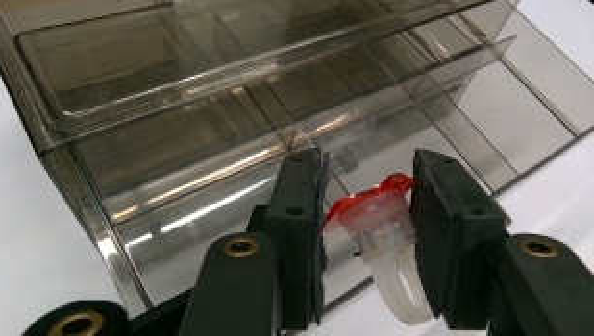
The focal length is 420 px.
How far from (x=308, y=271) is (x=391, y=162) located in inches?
7.76

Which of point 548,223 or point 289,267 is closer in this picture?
point 289,267

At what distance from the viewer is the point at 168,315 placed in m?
0.07

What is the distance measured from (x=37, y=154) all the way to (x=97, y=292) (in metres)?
0.10

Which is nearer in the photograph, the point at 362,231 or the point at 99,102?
the point at 362,231

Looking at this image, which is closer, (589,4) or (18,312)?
(18,312)

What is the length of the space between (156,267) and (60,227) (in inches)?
2.06

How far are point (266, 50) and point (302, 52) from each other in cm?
1.4

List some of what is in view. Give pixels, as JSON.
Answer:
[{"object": "small plastic ring", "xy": [381, 227]}, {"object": "box", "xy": [222, 58]}]

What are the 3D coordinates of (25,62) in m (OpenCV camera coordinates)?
(-0.084, -0.033, 0.140)

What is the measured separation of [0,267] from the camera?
0.20 m

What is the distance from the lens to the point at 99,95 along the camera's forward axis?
0.14 m

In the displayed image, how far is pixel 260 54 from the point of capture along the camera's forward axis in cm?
15.5

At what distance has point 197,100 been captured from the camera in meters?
0.14

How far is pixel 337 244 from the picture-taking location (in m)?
0.23

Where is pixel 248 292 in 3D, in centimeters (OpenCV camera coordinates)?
(-0.7, 1.9, 6.3)

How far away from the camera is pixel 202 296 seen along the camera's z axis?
0.205 ft

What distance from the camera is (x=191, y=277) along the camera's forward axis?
0.21m
